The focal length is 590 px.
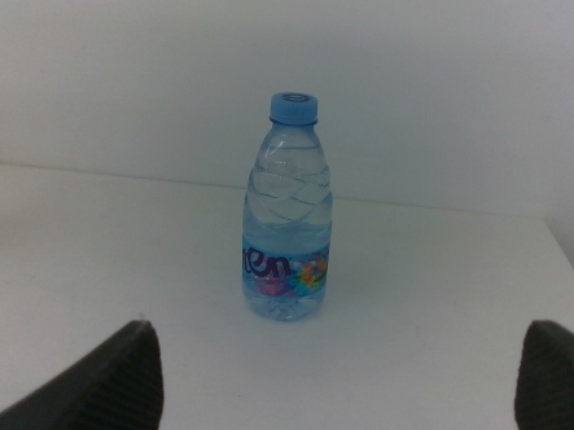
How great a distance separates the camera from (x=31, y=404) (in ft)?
0.277

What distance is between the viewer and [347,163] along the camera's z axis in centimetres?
65.4

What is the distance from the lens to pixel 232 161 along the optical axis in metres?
0.669

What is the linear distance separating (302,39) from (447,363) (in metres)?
0.351

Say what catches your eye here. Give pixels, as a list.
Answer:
- water bottle (288, 215)

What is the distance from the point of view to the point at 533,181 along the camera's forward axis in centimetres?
63.5

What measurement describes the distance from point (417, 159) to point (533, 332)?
1.788 ft

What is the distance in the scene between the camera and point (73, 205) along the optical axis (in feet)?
1.964

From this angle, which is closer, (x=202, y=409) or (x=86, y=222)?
(x=202, y=409)

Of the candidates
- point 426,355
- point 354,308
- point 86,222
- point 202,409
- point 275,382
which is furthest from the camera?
point 86,222

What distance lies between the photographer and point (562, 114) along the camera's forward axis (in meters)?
0.599

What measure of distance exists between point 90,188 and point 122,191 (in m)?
0.035

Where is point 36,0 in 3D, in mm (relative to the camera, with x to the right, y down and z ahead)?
(-257, -221, 614)

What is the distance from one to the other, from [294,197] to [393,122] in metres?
0.266

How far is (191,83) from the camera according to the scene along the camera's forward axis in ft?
2.080

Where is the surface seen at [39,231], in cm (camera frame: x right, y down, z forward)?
(-22.5, 1.5, 54.5)

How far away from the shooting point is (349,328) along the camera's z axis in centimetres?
45.0

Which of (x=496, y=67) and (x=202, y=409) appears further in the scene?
(x=496, y=67)
